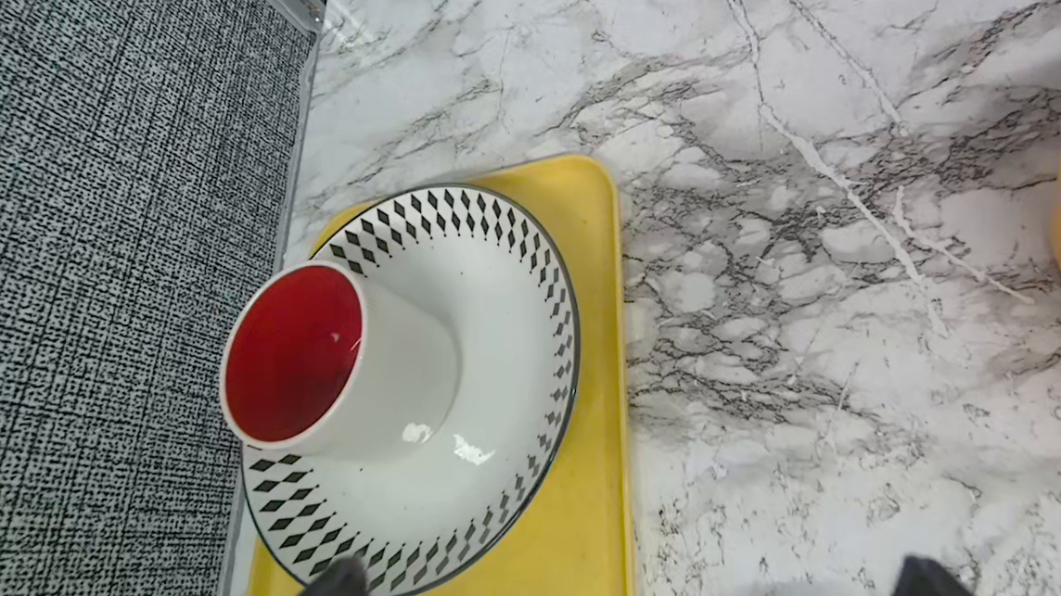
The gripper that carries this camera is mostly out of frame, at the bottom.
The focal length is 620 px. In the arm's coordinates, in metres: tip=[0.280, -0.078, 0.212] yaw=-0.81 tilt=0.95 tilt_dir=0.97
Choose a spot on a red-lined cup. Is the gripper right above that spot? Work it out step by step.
Red-lined cup: at (319, 331)
Spot straight below the gripper: (754, 566)
Error right in the picture ≈ -0.206 m
Error up in the picture ≈ 0.102 m
Picture right, in the arm's axes = (cos(yaw), sin(yaw)) = (cos(-0.81), sin(-0.81)) = (0.689, -0.724)
Picture up, in the arm's axes = (-sin(yaw), cos(yaw)) = (0.724, 0.689)
Move = error right × picture right + error up × picture up = -0.206 × (0.689, -0.724) + 0.102 × (0.724, 0.689) = (-0.068, 0.219) m
Target = tip + move = (0.280, -0.078) + (-0.068, 0.219) = (0.212, 0.141) m
Length of the move = √((-0.068)² + 0.219²) = 0.229 m
Lined up (within 0.02 m)? 0.229 ≥ 0.02, so no
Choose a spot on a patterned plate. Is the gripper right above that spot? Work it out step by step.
Patterned plate: at (418, 513)
Spot straight below the gripper: (754, 566)
Error right in the picture ≈ -0.165 m
Error up in the picture ≈ 0.023 m
Picture right, in the arm's axes = (cos(yaw), sin(yaw)) = (cos(-0.81), sin(-0.81)) = (0.689, -0.724)
Picture up, in the arm's axes = (-sin(yaw), cos(yaw)) = (0.724, 0.689)
Move = error right × picture right + error up × picture up = -0.165 × (0.689, -0.724) + 0.023 × (0.724, 0.689) = (-0.097, 0.135) m
Target = tip + move = (0.280, -0.078) + (-0.097, 0.135) = (0.183, 0.057) m
Length of the move = √((-0.097)² + 0.135²) = 0.166 m
Lined up (within 0.02 m)? 0.166 ≥ 0.02, so no
